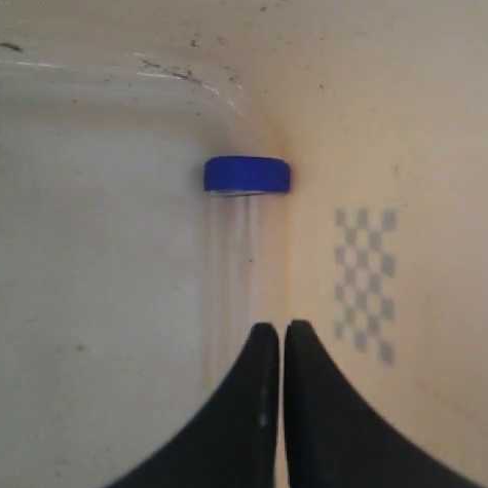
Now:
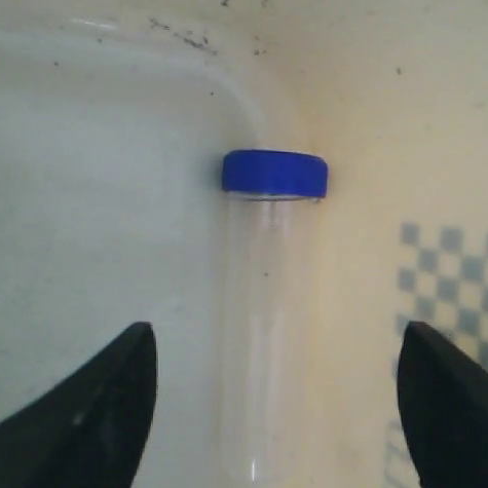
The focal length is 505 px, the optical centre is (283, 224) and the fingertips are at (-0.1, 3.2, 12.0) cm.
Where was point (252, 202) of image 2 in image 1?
[229, 198]
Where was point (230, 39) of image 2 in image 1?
[209, 70]
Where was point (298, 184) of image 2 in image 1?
[262, 182]
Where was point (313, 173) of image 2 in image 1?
[275, 172]
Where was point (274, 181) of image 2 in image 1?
[244, 181]
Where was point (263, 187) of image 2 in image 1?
[236, 186]
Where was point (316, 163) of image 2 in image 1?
[277, 164]
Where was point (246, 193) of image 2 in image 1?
[223, 192]
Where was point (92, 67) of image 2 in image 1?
[101, 100]
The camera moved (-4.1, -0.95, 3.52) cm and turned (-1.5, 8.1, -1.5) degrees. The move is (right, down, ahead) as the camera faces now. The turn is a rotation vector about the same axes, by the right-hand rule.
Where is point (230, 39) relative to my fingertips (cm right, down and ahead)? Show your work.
Same point in image 1: (209, 70)
Lens distortion: small
With the camera's turn undone = (209, 70) rotated by (1.5, -8.1, 1.5) degrees = (138, 47)
Shift in x = 138 - 230 = -92 px
Pixels from centre = 138 - 283 = -145 px
Depth = (focal length × move right - pixels from centre × move ahead) / shift = (505 × (-4.1) - (-145) × 3.52) / (-92) = (-2070.5 - (-510.4)) / (-92) = -1560.1 / (-92) = 17.0 cm
Right of the camera = (x - centre x) × depth / focal length = (230 - 283) × 17.0 / 505 = -1.8 cm
Down from the camera = (y - centre y) × depth / focal length = (39 - 224) × 17.0 / 505 = -6.2 cm
Offset = (right, down, depth) - fingertips = (-1.8, -6.2, 17.0) - (-0.1, 3.2, 12.0) = (-1.7, -9.4, 5.0) cm
Between the fingers? no
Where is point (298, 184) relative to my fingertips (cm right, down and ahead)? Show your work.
Same point in image 1: (262, 182)
Lens distortion: small
With the camera's turn undone = (262, 182) rotated by (1.5, -8.1, 1.5) degrees = (191, 166)
Shift in x = 191 - 298 = -107 px
Pixels from centre = 191 - 283 = -92 px
Depth = (focal length × move right - pixels from centre × move ahead) / shift = (505 × (-4.1) - (-92) × 3.52) / (-107) = (-2070.5 - (-323.84)) / (-107) = -1746.66 / (-107) = 16.3 cm
Right of the camera = (x - centre x) × depth / focal length = (298 - 283) × 16.3 / 505 = 0.5 cm
Down from the camera = (y - centre y) × depth / focal length = (184 - 224) × 16.3 / 505 = -1.3 cm
Offset = (right, down, depth) - fingertips = (0.5, -1.3, 16.3) - (-0.1, 3.2, 12.0) = (0.6, -4.5, 4.3) cm
Between the fingers? no
